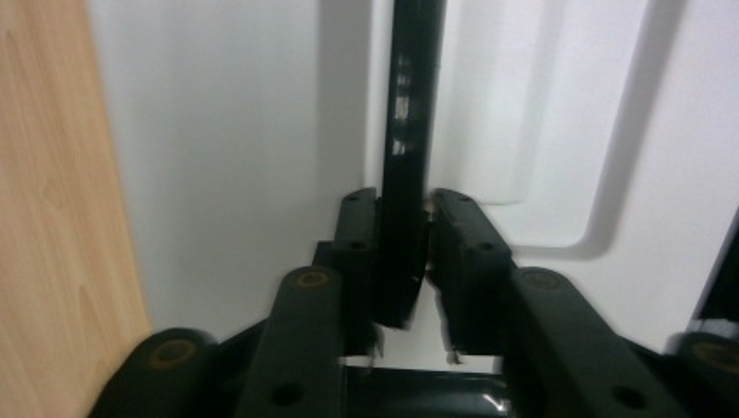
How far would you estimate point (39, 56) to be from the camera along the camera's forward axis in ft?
0.75

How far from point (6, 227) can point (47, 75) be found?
12.0cm

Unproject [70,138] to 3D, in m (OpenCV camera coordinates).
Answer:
(-0.197, -0.047, 0.246)

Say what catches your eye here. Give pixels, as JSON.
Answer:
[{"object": "black handle", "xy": [405, 164]}]

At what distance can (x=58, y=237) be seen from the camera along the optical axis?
27.4 centimetres

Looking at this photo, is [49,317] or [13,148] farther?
[49,317]

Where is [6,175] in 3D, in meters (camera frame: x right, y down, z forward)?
(-0.248, -0.023, 0.257)

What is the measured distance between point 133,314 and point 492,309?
1.022 ft

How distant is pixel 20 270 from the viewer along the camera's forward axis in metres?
0.28

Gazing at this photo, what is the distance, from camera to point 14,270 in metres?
0.28

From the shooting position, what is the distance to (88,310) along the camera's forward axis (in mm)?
297

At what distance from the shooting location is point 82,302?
294mm

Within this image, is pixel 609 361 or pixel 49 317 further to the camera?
pixel 49 317

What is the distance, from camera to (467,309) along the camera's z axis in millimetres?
80

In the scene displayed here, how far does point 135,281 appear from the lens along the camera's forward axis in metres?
0.29

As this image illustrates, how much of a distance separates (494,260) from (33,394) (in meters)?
0.44

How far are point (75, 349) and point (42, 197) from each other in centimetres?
13.5

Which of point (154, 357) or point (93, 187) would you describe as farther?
point (93, 187)
